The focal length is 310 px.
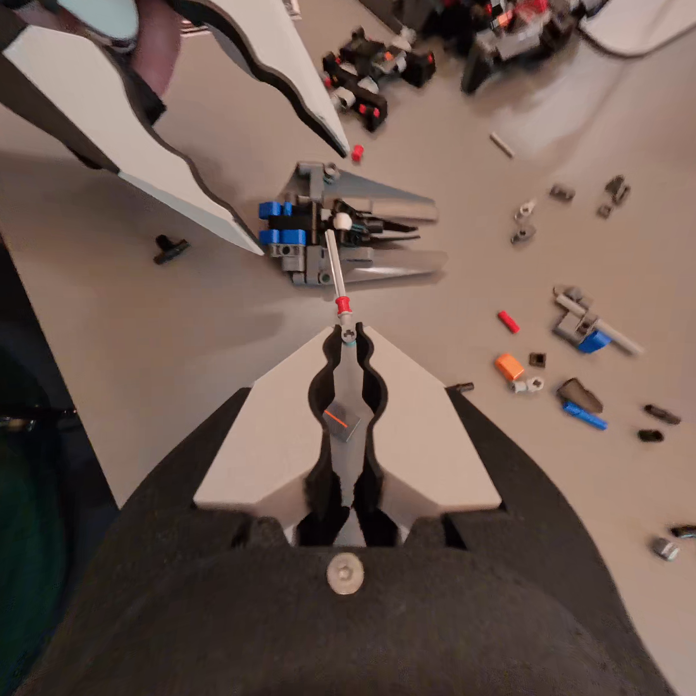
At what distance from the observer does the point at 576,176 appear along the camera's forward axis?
22.4cm

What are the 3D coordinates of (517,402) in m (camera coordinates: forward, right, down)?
(0.181, 0.099, 0.032)

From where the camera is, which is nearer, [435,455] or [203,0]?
[435,455]

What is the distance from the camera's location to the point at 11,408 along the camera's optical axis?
0.191 meters

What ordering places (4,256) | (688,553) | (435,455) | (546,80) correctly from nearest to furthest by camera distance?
(435,455) → (688,553) → (546,80) → (4,256)

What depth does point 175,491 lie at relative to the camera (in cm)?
6.4

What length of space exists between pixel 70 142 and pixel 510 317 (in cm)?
22.8

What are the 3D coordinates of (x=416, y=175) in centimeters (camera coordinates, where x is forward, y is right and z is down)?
(22.7, 4.9, -12.3)

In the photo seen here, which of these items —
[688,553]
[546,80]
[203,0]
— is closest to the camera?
[203,0]

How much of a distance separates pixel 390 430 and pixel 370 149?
0.228 m

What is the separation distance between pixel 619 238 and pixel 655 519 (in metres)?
0.171

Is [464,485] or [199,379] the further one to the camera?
[199,379]

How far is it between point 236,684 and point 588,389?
205 mm

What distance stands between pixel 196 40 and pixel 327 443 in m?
0.360

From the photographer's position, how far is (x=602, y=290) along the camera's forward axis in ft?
0.654

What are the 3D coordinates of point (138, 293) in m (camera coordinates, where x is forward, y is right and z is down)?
(0.205, -0.136, -0.035)

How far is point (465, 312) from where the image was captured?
0.648 feet

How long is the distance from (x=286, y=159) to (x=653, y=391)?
0.282 meters

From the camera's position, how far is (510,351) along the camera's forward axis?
190mm

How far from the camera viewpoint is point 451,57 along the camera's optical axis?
25.8cm

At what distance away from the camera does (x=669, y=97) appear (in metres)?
0.242

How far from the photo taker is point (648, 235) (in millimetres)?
210
